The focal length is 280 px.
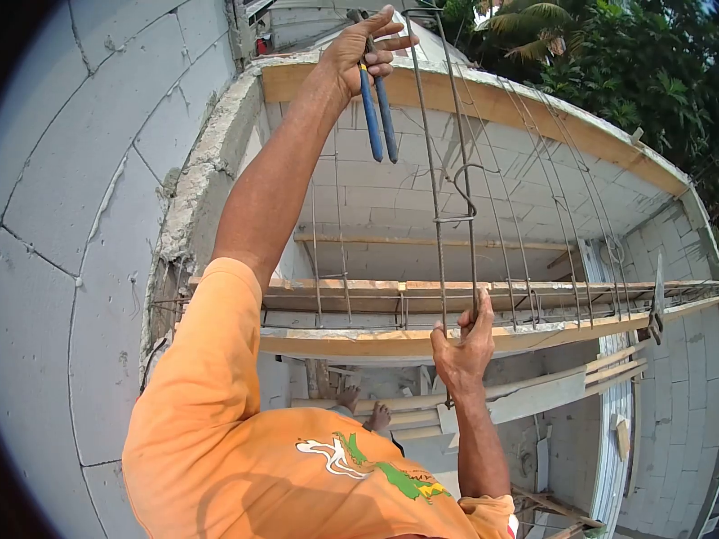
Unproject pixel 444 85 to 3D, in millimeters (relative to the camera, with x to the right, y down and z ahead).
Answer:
(300, -700, 836)

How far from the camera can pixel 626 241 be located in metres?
1.666

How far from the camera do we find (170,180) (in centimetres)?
54.4

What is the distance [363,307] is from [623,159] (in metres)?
1.676

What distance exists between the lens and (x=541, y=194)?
4.705 feet

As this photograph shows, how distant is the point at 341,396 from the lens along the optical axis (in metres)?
1.348

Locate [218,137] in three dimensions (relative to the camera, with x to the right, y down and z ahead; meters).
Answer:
(-0.416, -0.375, 0.653)

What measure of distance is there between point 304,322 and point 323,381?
888 millimetres

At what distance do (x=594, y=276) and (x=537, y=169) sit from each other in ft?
3.970

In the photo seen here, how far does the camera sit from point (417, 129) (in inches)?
44.04

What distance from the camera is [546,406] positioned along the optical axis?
125.3 cm

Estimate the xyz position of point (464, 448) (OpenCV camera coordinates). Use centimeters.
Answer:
(14.5, 26.3, 31.7)

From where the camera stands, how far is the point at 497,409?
1231mm

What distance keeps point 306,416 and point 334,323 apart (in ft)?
0.847

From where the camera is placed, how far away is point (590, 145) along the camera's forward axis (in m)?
0.918

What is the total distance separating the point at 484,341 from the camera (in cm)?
31.0
